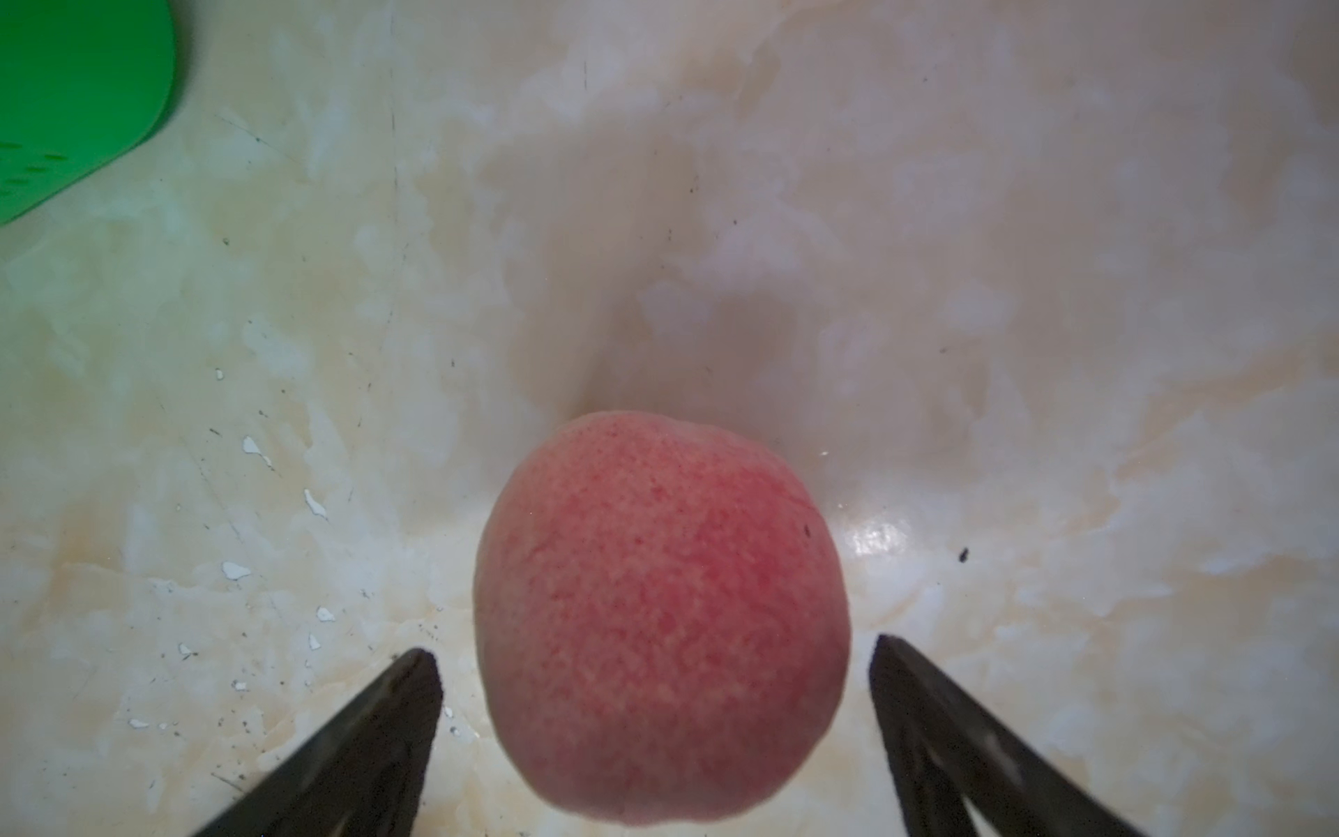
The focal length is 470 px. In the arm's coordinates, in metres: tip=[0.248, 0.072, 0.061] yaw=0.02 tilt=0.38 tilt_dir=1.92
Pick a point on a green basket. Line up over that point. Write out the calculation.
Green basket: at (118, 94)
Going straight down, the gripper lands at: (658, 674)
Error right in the picture: about -0.155 m
Error up in the picture: about 0.125 m
Picture right, in the arm's axes = (cos(yaw), sin(yaw)) = (cos(0.02), sin(0.02)) = (1.000, 0.020)
Picture up, in the arm's axes = (-sin(yaw), cos(yaw)) = (-0.020, 1.000)
Move = error right * picture right + error up * picture up = -0.155 * (1.000, 0.020) + 0.125 * (-0.020, 1.000) = (-0.158, 0.122) m
Goal = tip + move = (0.248, 0.072) + (-0.158, 0.122) = (0.090, 0.194) m
Distance to move = sqrt((-0.158)^2 + 0.122^2) = 0.200 m
Already lined up (within 0.02 m)? 0.200 >= 0.02, so no
